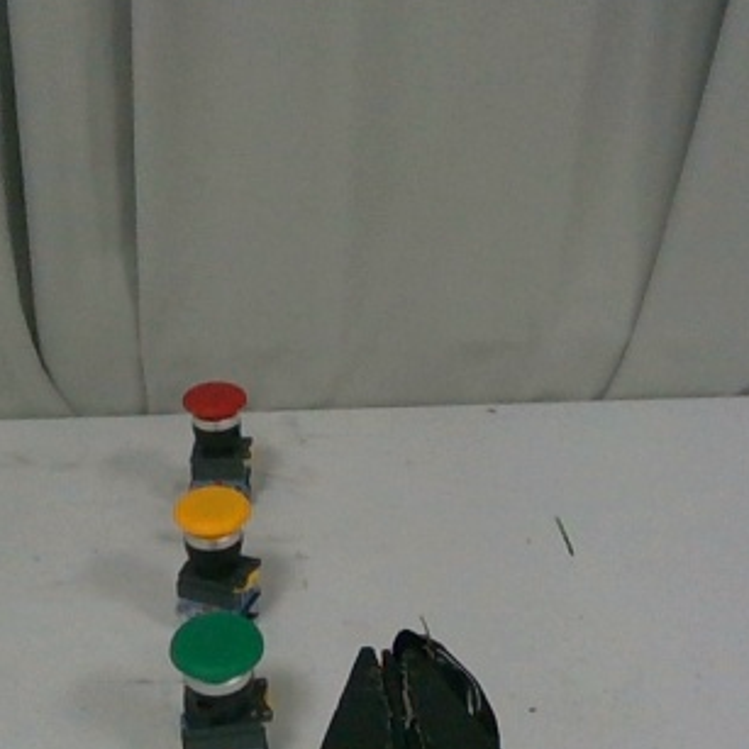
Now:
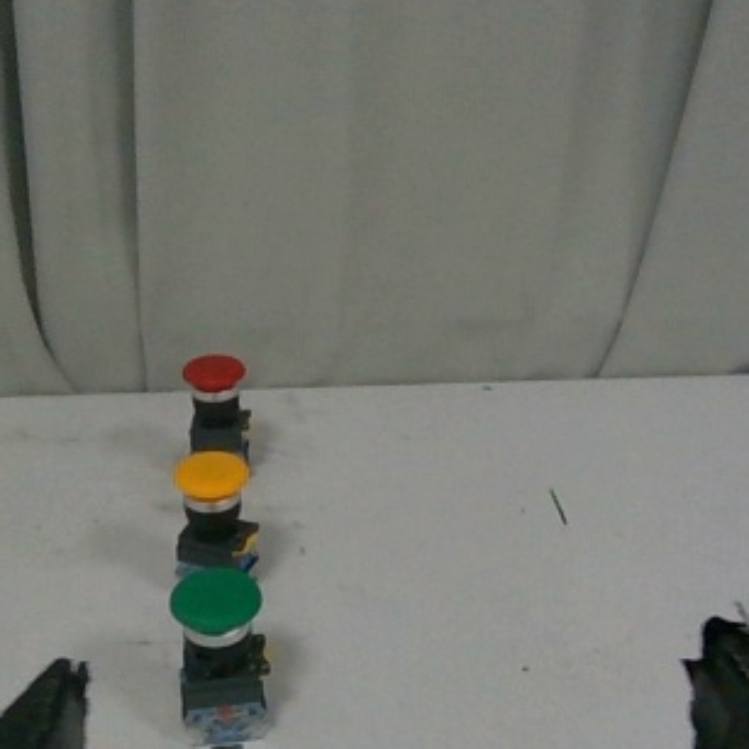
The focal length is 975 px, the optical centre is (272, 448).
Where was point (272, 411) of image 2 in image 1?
[273, 435]
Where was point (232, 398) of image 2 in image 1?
[234, 427]
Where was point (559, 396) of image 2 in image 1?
[565, 418]
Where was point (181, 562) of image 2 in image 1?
[182, 598]
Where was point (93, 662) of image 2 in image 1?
[92, 703]
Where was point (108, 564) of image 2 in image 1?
[107, 598]
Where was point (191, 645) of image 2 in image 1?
[192, 693]
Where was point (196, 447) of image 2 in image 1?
[196, 477]
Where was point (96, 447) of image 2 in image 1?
[95, 473]
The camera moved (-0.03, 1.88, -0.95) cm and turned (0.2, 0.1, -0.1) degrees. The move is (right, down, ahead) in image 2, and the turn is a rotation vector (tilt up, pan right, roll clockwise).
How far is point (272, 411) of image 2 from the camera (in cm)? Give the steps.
Same point in image 1: (273, 435)
Lens distortion: small
Without the rotation = (273, 435) rotated by (-0.2, -0.1, 0.1) degrees = (271, 438)
Disparity in y = 438 - 411 = 27 px
Pixels from centre = 438 - 448 = -10 px
Depth = (focal length * move down - pixels from centre * move ahead) / disparity = (975 * 1.88 - (-10) * (-0.95)) / 27 = (1833 - 9.5) / 27 = 1823.5 / 27 = 67.5 cm
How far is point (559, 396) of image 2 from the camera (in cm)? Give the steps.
Same point in image 1: (565, 418)
Lens distortion: small
Without the rotation = (565, 418) rotated by (-0.2, -0.1, 0.1) degrees = (563, 422)
Disparity in y = 422 - 396 = 26 px
Pixels from centre = 422 - 448 = -26 px
Depth = (focal length * move down - pixels from centre * move ahead) / disparity = (975 * 1.88 - (-26) * (-0.95)) / 26 = (1833 - 24.7) / 26 = 1808.3 / 26 = 69.5 cm
